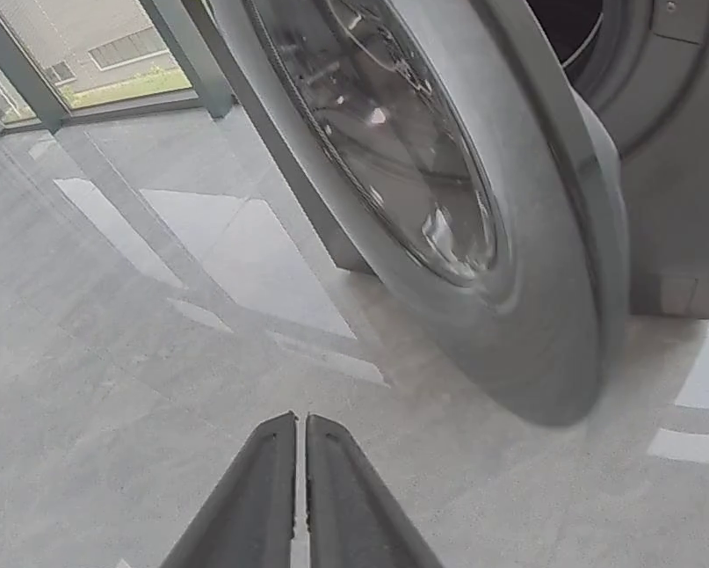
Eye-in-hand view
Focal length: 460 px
(1) Which has the lower depth value, the surface at (242, 176) or the surface at (234, 426)?
Solution: the surface at (234, 426)
(2) Distance, the surface at (301, 309) to the surface at (673, 174)?
Solution: 60.5 cm
(3) How far is the surface at (62, 149) from me, looking through this camera?
Solution: 188.3 cm
(4) Tell me how far into the scene the surface at (451, 520) sits, measured from the camera.
Solution: 54.7 cm
(5) Which of these is closer to the viewer: the surface at (301, 309) or the surface at (673, 174)?
Solution: the surface at (673, 174)
